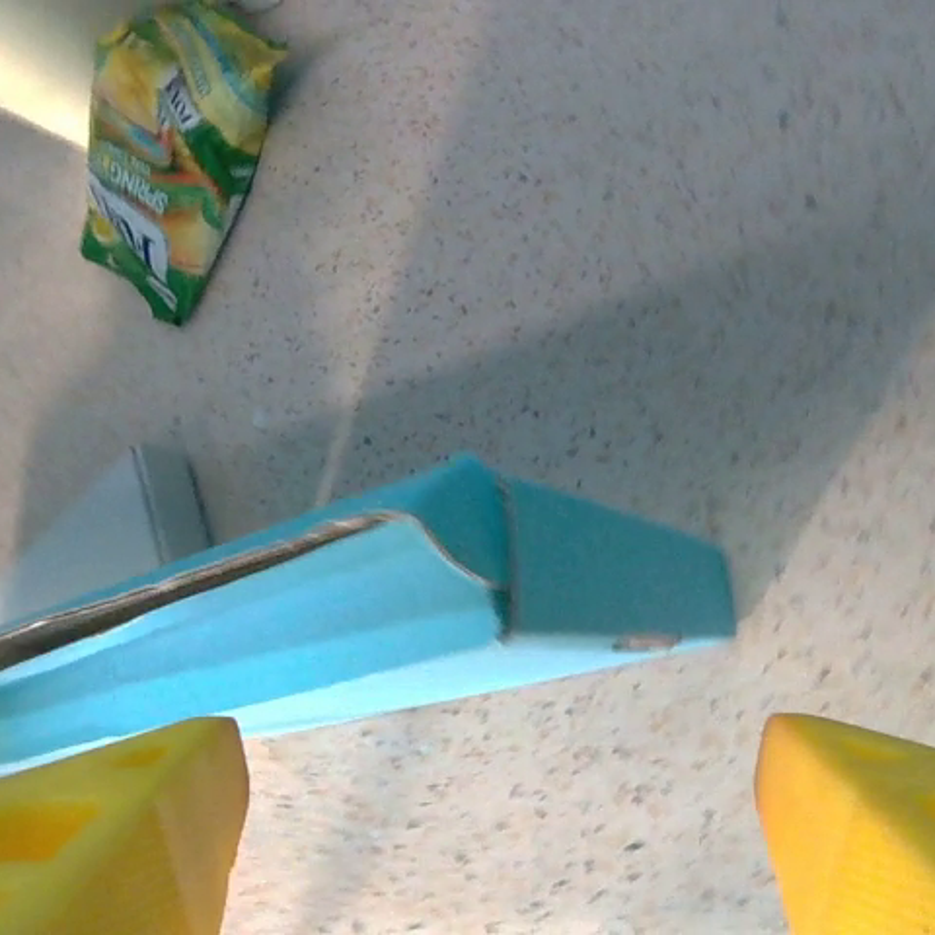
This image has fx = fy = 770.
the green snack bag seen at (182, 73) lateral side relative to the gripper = Left
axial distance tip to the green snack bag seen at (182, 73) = 33 centimeters
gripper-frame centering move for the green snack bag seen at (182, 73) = 15 centimeters to the left and 8 centimeters up
